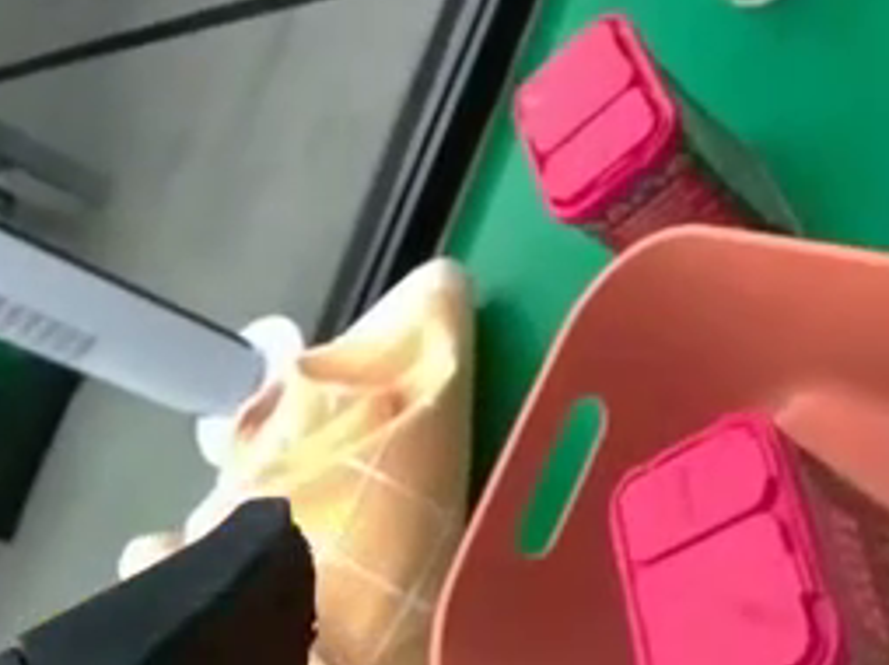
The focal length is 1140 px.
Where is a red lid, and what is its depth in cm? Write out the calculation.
Pixel: (596, 110)
Edge pixels: (535, 170), (652, 65)
Apparent size = √((652 − 535)² + (170 − 65)²) = 157 px
True size ≈ 4.7 cm
Depth = focal length × true size / apparent size = 1140 × 4.7 / 157 = 34.1 cm
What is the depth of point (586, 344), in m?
0.316
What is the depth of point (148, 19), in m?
3.496
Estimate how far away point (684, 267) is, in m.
0.308
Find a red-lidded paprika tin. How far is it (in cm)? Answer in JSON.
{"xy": [785, 607], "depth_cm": 23.3}
